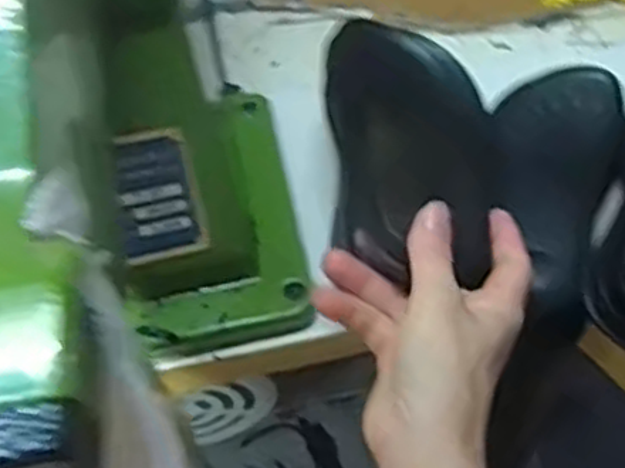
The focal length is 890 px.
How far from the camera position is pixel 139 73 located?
470mm

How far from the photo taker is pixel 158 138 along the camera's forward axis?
0.490 metres

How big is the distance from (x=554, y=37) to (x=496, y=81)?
80mm

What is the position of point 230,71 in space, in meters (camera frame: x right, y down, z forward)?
(-0.059, -0.120, 0.670)

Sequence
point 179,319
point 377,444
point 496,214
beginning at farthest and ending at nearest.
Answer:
1. point 179,319
2. point 496,214
3. point 377,444

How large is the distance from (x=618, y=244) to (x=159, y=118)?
0.259 meters

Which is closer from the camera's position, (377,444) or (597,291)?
(377,444)

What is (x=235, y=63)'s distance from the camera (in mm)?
678

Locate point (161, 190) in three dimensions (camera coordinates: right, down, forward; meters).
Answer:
(-0.082, -0.024, 0.506)

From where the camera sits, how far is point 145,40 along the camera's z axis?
1.522 ft

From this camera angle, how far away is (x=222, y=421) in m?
0.710

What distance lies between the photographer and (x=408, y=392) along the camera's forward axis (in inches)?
15.05

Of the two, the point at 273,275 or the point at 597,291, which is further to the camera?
the point at 273,275

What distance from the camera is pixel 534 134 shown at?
22.41 inches

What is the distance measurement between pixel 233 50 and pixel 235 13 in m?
0.035

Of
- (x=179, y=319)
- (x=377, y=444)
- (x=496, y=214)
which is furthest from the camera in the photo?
(x=179, y=319)

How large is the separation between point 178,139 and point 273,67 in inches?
8.02

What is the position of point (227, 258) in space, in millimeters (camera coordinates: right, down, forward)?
(-49, 15, 538)

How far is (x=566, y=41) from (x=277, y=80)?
22.4 centimetres

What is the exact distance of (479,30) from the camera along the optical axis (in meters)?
0.688

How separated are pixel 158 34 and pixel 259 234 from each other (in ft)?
0.494

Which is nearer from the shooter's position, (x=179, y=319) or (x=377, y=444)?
(x=377, y=444)

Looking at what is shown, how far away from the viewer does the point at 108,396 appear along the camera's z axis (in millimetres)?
163
